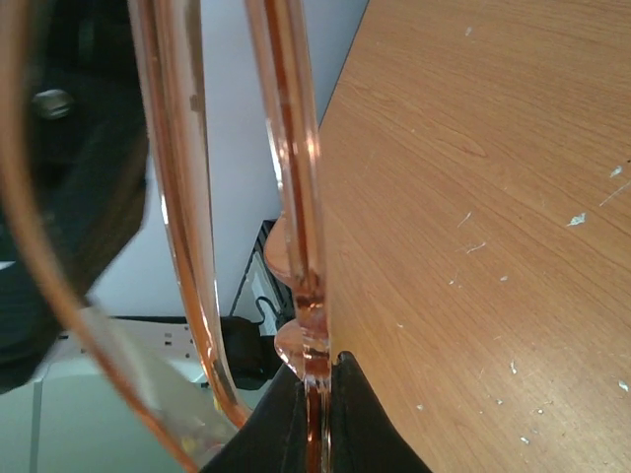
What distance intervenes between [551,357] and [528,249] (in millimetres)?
80

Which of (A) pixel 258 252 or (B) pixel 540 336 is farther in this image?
(A) pixel 258 252

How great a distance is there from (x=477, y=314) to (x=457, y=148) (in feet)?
0.515

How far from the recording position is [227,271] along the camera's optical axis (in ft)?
2.755

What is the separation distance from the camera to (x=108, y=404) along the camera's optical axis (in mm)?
1113

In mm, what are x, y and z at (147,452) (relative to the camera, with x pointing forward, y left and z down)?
(1312, 577, 750)

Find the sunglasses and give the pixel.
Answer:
(297,148)

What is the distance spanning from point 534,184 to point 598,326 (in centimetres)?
11.1

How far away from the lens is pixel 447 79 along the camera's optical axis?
39.1 centimetres

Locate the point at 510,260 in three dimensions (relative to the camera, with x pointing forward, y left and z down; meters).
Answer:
(0.309, -0.157, 0.021)

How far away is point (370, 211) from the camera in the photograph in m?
0.480

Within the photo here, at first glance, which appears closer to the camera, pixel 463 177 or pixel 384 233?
pixel 463 177

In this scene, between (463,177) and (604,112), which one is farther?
(463,177)

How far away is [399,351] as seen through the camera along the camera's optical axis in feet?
1.337

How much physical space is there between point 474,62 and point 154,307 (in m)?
0.742

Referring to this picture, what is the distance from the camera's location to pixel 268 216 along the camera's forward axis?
786 mm

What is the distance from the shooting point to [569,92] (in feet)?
0.926

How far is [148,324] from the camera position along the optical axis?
445 millimetres
